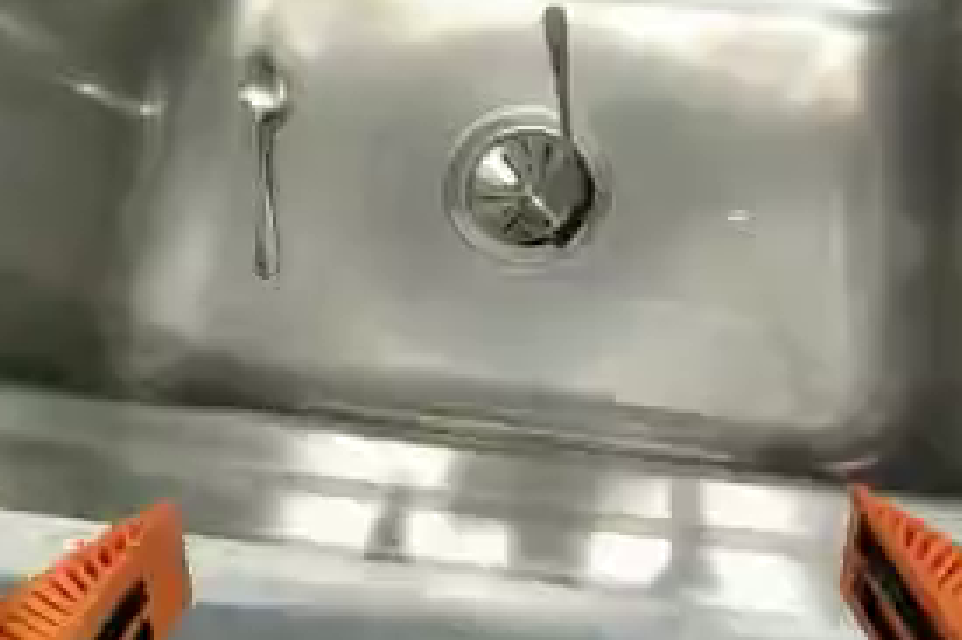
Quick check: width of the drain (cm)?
approximately 11.2 centimetres

